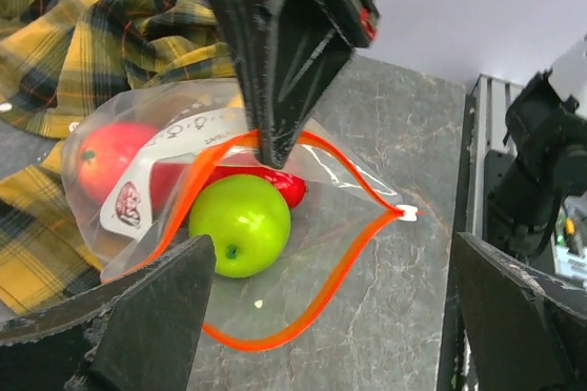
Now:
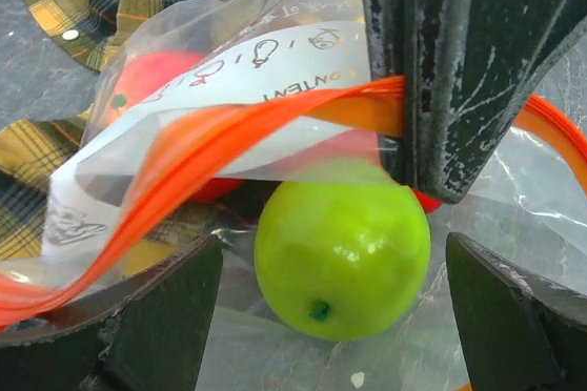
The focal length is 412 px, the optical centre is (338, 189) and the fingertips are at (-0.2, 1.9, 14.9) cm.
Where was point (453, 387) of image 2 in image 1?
[314, 297]
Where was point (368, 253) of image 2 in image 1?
[259, 219]
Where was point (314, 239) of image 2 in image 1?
[226, 213]
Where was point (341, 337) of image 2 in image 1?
[246, 276]
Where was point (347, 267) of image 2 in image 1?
[246, 228]
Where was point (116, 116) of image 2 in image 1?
[91, 163]
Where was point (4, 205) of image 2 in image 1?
[0, 227]
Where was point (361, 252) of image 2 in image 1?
[254, 219]
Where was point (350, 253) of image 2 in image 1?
[248, 220]
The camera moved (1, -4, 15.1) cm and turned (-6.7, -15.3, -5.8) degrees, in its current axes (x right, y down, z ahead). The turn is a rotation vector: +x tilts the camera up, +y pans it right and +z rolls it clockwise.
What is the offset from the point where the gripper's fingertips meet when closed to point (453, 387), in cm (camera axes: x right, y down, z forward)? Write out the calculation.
Match in image 1: (314, 297)
Lens distortion: small
Corrected for the turn = (314, 297) rotated by (6.7, 15.3, 5.8) degrees = (416, 251)
Disparity in y = 251 - 387 = -136 px
Pixels from centre = 251 - 189 = 62 px
Depth = (focal length * move down - pixels from centre * move ahead) / disparity = (412 * (-4) - 62 * 15.1) / (-136) = (-1648 - 936.2) / (-136) = -2584.2 / (-136) = 19.0 cm
Right of the camera = (x - centre x) * depth / focal length = (453 - 338) * 19.0 / 412 = 5.3 cm
Down from the camera = (y - centre y) * depth / focal length = (387 - 189) * 19.0 / 412 = 9.1 cm
Offset = (right, down, depth) - fingertips = (5.3, 9.1, 19.0) - (-0.2, 1.9, 14.9) = (5.5, 7.2, 4.1) cm
Is that point where the fingertips would close? no
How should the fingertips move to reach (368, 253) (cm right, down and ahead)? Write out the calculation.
Match in image 1: (259, 219)
Lens distortion: small
Corrected for the turn = (259, 219) rotated by (6.7, 15.3, 5.8) degrees = (370, 168)
Disparity in y = 168 - 253 = -85 px
Pixels from centre = 168 - 189 = -21 px
Depth = (focal length * move down - pixels from centre * move ahead) / disparity = (412 * (-4) - (-21) * 15.1) / (-85) = (-1648 - (-317.1)) / (-85) = -1330.9 / (-85) = 15.7 cm
Right of the camera = (x - centre x) * depth / focal length = (368 - 338) * 15.7 / 412 = 1.1 cm
Down from the camera = (y - centre y) * depth / focal length = (253 - 189) * 15.7 / 412 = 2.4 cm
Offset = (right, down, depth) - fingertips = (1.1, 2.4, 15.7) - (-0.2, 1.9, 14.9) = (1.3, 0.5, 0.8) cm
Is that point where the fingertips would close? yes
